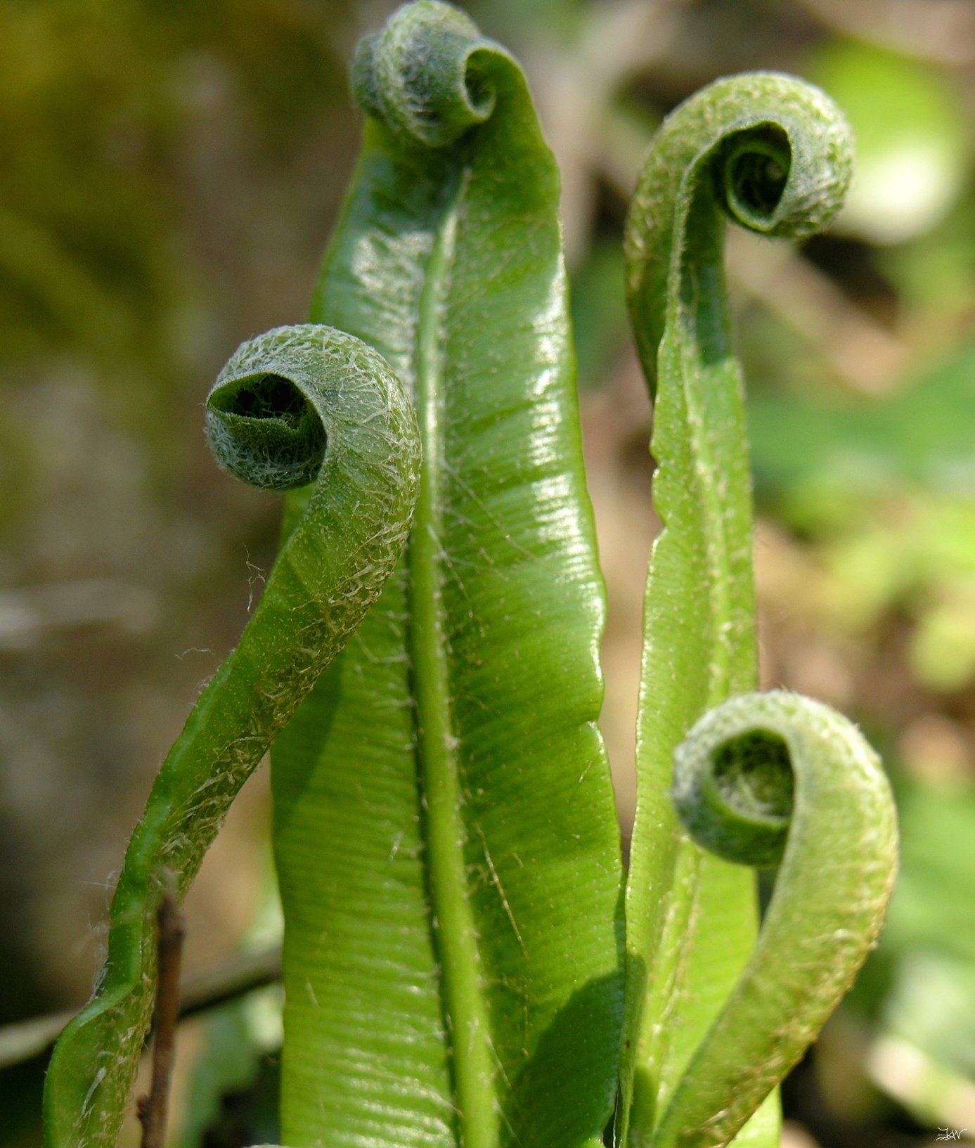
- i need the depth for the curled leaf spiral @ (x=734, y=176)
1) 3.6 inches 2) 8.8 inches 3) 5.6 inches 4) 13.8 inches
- 3
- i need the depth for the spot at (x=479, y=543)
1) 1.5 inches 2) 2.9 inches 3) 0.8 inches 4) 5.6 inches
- 4
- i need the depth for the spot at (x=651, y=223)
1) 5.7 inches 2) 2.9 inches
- 1
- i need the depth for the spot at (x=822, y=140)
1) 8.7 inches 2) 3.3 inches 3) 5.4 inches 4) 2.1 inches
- 3
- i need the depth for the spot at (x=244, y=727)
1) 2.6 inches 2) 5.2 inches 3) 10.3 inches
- 2
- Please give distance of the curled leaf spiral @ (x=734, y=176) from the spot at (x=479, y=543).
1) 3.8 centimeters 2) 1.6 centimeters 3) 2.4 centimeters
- 1
